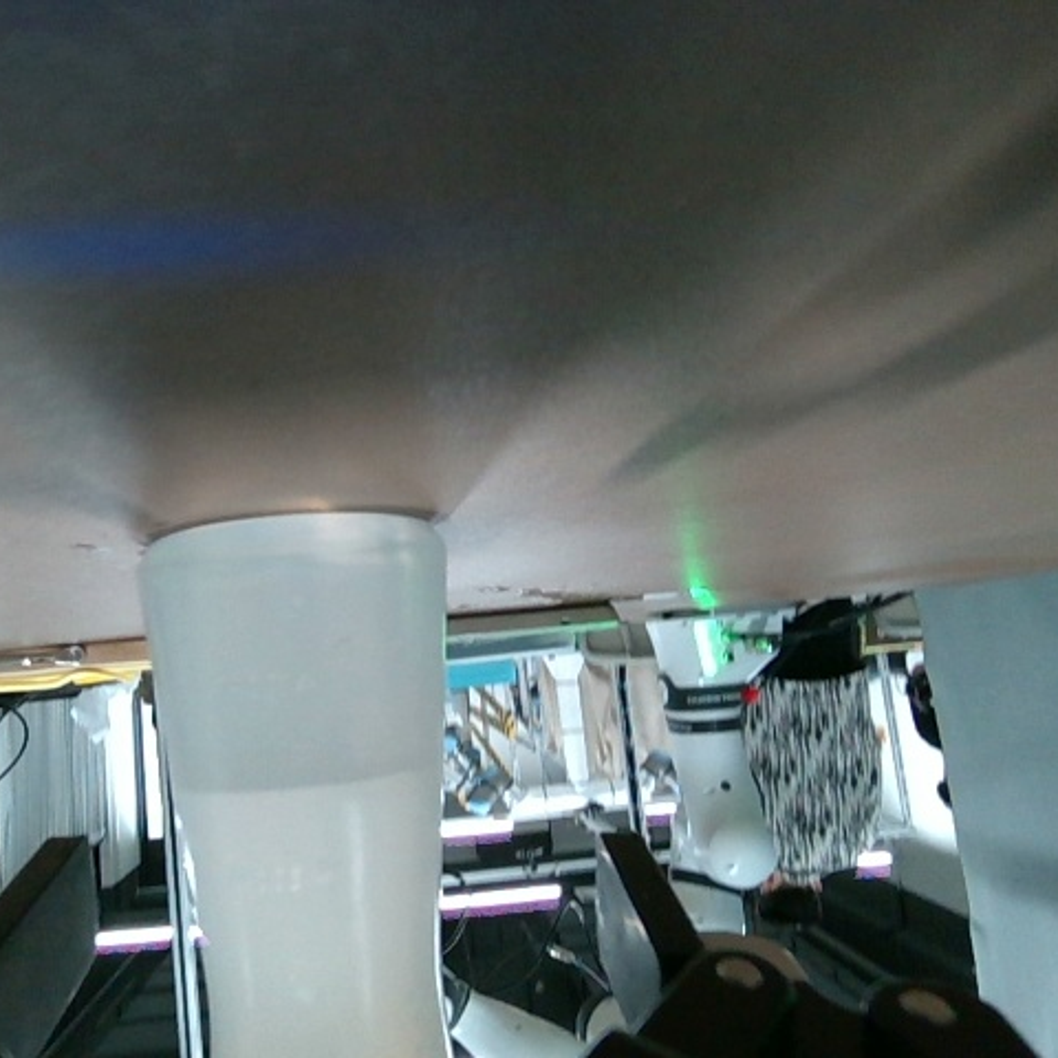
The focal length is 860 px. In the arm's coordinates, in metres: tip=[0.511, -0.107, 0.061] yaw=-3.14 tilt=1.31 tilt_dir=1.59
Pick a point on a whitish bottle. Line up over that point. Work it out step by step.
Whitish bottle: pixel (300, 792)
Spot straight below the gripper: (339, 710)
Gap right in the image: about -0.009 m
Gap up in the image: about -0.004 m
Image right, in the arm's axes = (cos(yaw), sin(yaw)) = (cos(-3.14), sin(-3.14)) = (-1.000, -0.002)
Image up, in the arm's axes = (-sin(yaw), cos(yaw)) = (0.002, -1.000)
Move = gap right * image right + gap up * image up = -0.009 * (-1.000, -0.002) + (-0.004) * (0.002, -1.000) = (0.009, 0.004) m
New position = tip + move = (0.511, -0.107) + (0.009, 0.004) = (0.520, -0.103) m
Distance to move = sqrt(0.009^2 + 0.004^2) = 0.010 m
Lined up before moving (within 0.02 m)? 0.010 < 0.02, so yes
